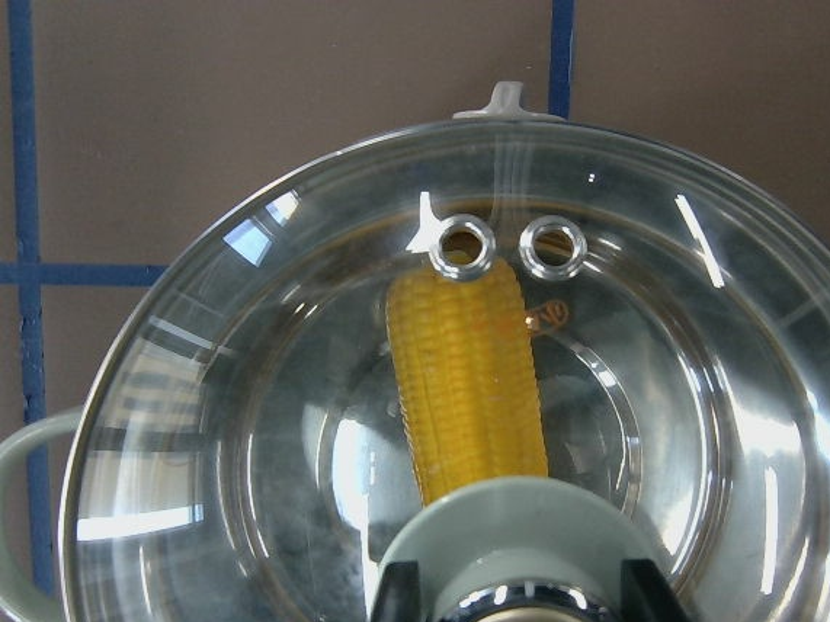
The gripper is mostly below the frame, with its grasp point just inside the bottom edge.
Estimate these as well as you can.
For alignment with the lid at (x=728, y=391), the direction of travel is right.
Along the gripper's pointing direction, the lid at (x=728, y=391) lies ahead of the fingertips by 0.089 m.
